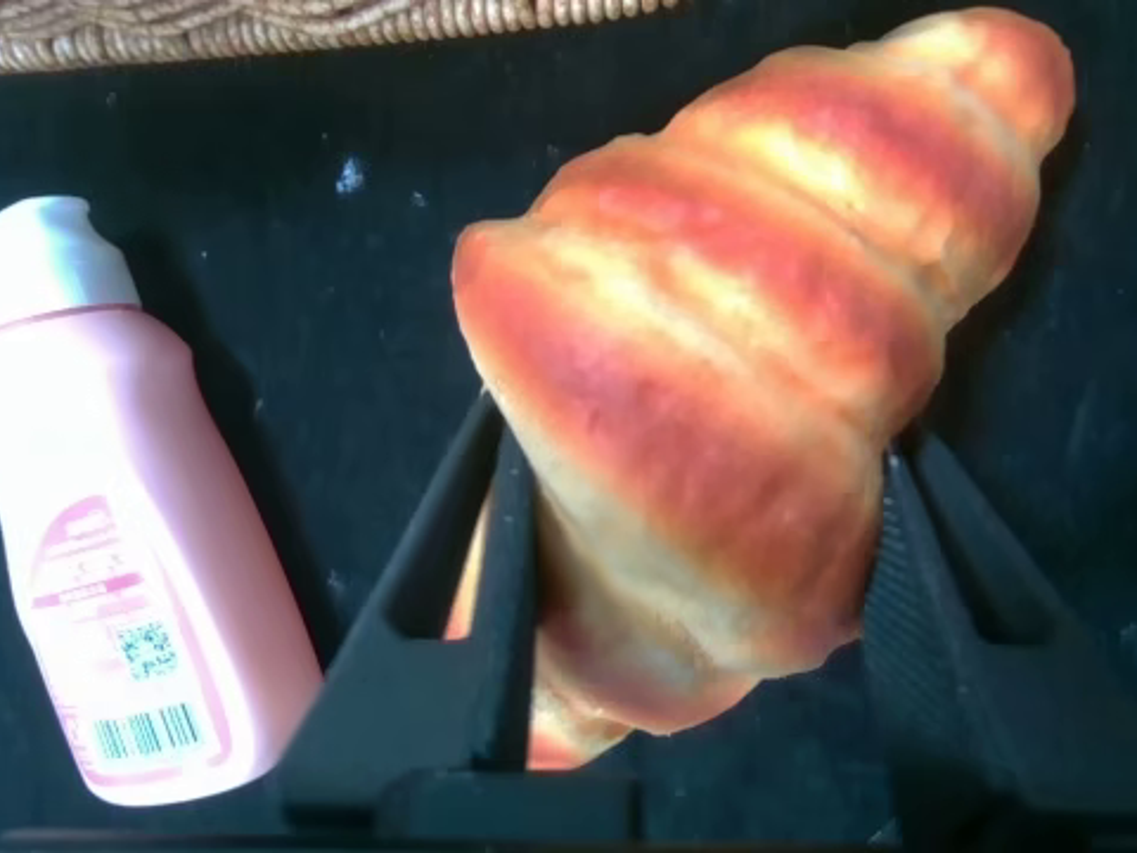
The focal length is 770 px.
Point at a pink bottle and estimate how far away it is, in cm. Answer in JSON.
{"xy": [105, 569], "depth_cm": 13.7}
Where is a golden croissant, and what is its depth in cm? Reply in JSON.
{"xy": [756, 356], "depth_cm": 9.8}
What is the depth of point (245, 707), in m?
0.142
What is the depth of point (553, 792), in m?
0.063
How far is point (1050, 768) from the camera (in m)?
0.071
